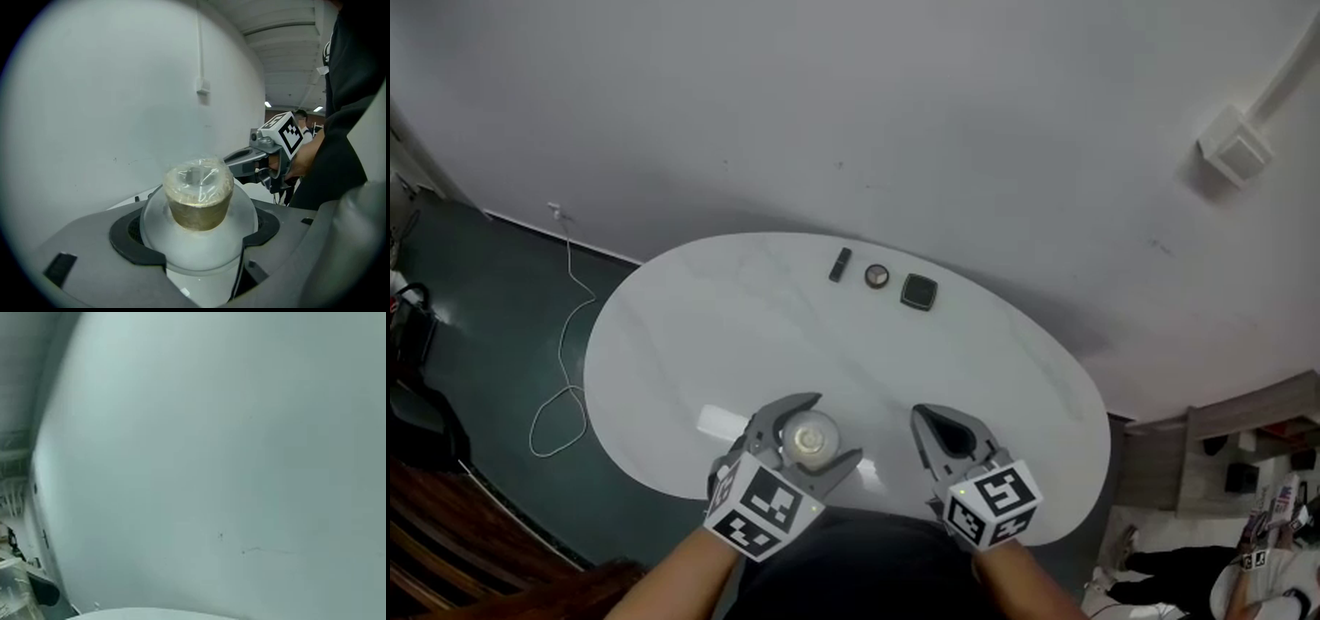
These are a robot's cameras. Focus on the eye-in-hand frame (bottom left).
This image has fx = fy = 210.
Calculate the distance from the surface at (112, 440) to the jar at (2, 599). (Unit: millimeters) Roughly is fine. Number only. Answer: 775
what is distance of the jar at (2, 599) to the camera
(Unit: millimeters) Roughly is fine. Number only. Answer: 84
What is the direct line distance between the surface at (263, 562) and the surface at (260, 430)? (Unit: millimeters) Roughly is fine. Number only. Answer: 265
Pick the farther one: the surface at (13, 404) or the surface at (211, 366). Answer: surface at (13, 404)
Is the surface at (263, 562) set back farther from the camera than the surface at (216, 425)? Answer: No
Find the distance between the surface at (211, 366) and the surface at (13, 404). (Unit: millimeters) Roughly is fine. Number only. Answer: 2428
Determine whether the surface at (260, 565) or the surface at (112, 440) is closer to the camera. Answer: surface at (260, 565)
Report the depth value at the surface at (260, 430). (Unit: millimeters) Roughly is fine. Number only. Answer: 421
